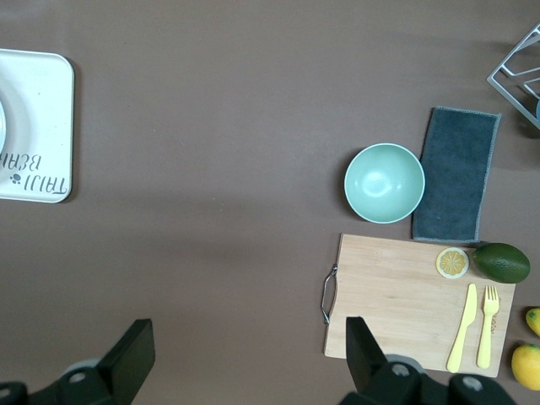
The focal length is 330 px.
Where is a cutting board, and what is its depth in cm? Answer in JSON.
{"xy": [389, 282], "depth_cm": 59.8}
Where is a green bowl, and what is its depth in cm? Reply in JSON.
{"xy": [385, 180], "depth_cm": 57.9}
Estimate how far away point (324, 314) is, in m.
0.614
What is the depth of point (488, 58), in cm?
56.7
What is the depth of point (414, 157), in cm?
54.1
